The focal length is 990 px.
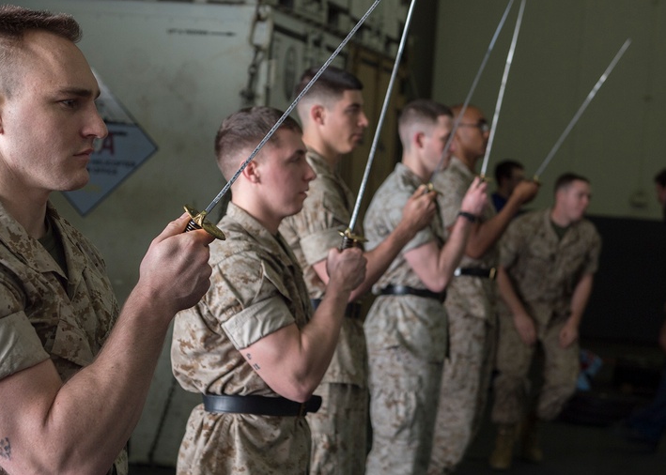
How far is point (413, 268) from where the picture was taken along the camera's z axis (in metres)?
3.80

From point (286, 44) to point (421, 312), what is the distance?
172 centimetres

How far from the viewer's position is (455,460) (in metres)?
4.56

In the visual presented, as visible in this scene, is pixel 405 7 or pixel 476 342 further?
pixel 405 7

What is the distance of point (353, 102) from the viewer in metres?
3.56

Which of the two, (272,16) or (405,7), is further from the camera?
(405,7)

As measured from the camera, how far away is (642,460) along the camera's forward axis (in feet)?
19.5

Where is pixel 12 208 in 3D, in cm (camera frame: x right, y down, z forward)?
(-49, -4, 149)

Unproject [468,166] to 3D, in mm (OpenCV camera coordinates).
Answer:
(670, -352, 4933)

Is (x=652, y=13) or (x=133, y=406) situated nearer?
(x=133, y=406)

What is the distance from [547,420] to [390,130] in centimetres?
253

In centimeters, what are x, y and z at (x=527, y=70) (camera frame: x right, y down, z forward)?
(211, -181, 1083)

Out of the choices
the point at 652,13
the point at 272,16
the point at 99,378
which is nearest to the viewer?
the point at 99,378

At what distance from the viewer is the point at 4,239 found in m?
1.41

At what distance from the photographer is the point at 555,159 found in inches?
425

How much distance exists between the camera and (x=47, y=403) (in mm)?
1287

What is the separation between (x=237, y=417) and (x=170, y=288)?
3.47 ft

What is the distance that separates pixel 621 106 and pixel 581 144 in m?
0.56

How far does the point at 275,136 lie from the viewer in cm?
249

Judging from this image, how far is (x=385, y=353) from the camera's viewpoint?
3856 mm

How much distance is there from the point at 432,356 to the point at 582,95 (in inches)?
295

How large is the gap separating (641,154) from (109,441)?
10.0 m

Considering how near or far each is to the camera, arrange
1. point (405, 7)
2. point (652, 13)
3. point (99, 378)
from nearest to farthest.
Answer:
point (99, 378), point (405, 7), point (652, 13)
